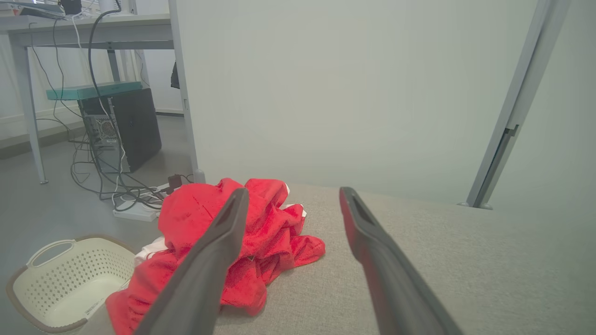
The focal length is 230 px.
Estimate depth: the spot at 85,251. 67.2 centimeters
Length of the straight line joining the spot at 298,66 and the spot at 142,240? 87.9 centimeters
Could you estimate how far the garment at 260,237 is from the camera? 26.2 centimeters
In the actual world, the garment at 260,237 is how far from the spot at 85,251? 75.2 centimeters
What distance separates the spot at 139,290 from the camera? 23.1 centimeters
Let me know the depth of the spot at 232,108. 77.0 centimeters
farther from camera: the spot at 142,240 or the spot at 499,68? the spot at 142,240
